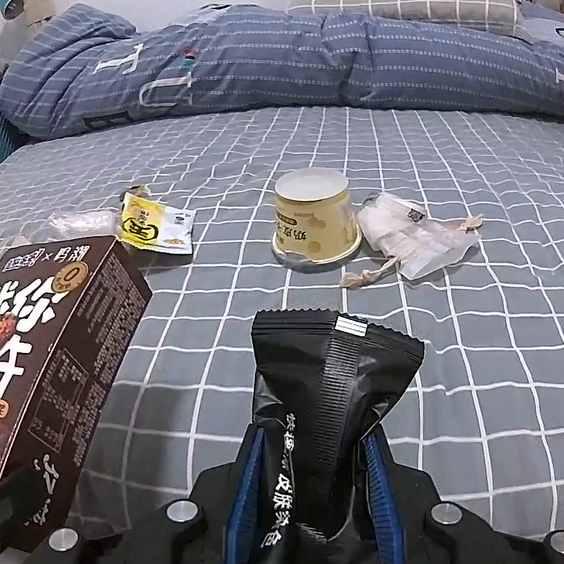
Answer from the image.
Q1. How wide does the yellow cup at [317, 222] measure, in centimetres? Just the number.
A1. 7.0

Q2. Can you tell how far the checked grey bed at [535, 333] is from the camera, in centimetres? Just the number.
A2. 29.4

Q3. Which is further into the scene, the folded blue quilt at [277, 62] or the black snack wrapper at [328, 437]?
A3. folded blue quilt

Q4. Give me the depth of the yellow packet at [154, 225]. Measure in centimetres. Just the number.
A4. 38.5

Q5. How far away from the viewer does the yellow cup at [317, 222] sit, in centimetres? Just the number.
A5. 32.6

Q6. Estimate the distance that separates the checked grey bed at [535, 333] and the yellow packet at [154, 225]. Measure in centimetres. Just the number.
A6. 38.3

